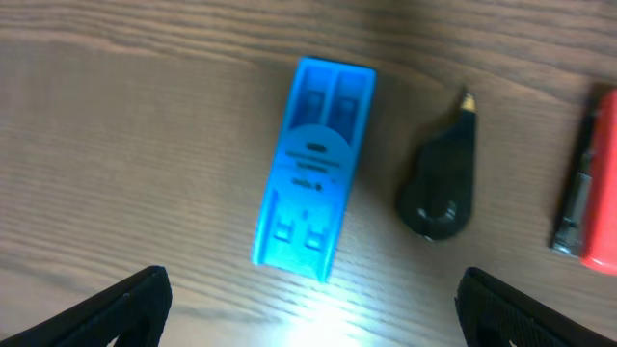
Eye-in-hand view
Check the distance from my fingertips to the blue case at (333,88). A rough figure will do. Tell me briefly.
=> Around 14 cm to the blue case.
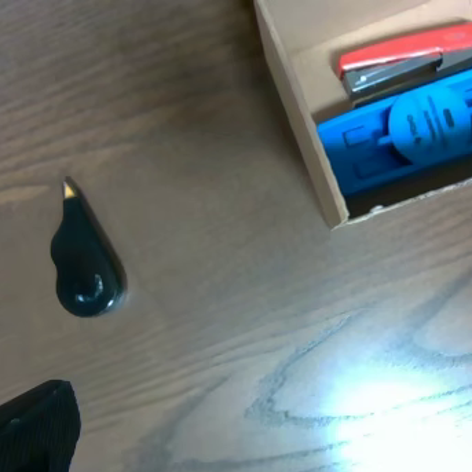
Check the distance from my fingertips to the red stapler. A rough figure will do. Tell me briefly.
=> Around 27 cm to the red stapler.
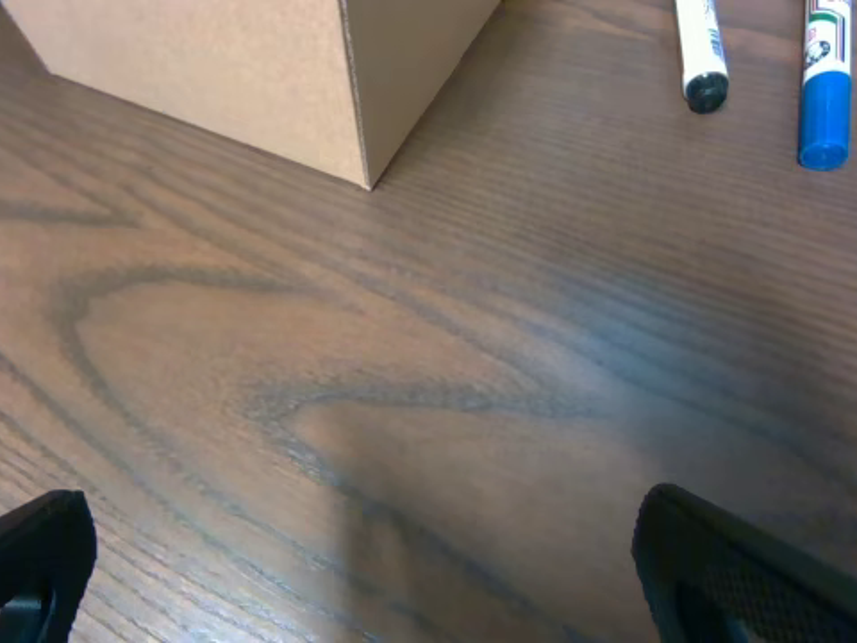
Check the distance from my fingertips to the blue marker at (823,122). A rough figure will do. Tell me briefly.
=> Around 24 cm to the blue marker at (823,122).
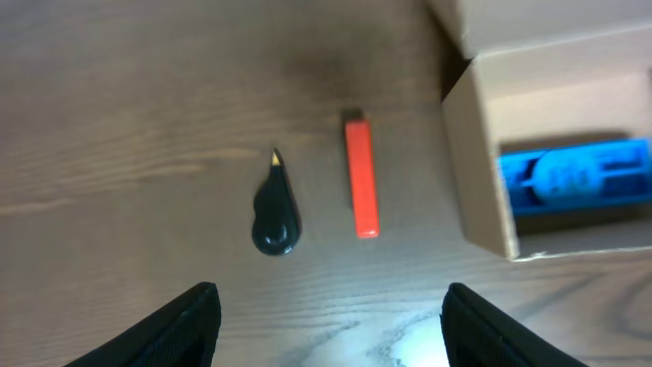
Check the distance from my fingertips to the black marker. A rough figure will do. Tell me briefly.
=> Around 22 cm to the black marker.
